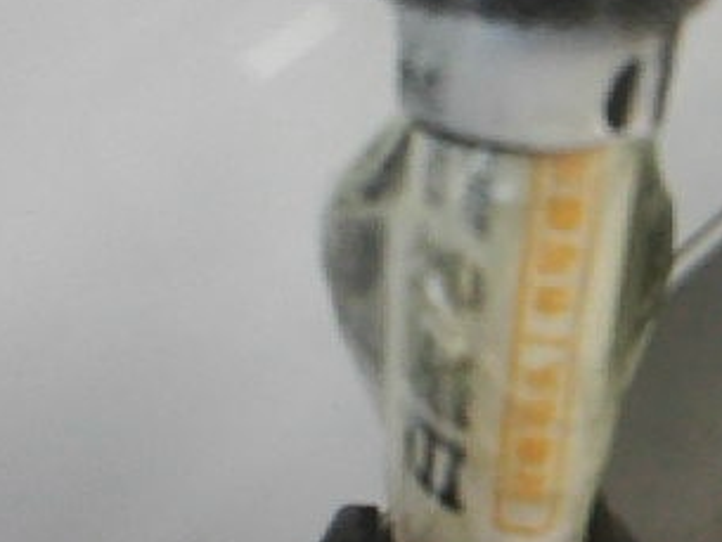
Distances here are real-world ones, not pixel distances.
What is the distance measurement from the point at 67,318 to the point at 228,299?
0.144 ft

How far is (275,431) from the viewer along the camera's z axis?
357mm

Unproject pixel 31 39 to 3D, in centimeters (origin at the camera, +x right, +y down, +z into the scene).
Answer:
(-6.8, -4.8, 25.5)

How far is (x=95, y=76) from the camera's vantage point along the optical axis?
266 mm

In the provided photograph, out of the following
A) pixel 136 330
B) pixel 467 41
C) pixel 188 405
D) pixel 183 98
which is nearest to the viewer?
pixel 467 41

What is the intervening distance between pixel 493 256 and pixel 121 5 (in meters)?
0.198

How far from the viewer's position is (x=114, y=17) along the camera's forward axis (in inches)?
10.31

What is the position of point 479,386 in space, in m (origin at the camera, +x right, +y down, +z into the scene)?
(0.009, 0.009, 0.087)

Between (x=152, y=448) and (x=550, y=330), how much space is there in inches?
10.34

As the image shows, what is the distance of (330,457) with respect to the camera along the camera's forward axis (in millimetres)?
380

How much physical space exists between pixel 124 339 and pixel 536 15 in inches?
9.83

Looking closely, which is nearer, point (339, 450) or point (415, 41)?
point (415, 41)

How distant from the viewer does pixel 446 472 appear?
9.3 cm

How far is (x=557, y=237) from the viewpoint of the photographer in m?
0.081

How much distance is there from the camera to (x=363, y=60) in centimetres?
30.2

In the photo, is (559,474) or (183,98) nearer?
(559,474)

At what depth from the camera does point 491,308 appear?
0.275ft

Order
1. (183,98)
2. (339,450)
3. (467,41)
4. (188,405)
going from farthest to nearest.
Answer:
(339,450) > (188,405) > (183,98) > (467,41)

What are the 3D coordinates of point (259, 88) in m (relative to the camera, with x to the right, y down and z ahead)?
(-0.024, -0.044, 0.290)

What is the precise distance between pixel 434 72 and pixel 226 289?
245mm

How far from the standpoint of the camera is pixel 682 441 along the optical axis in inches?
43.86
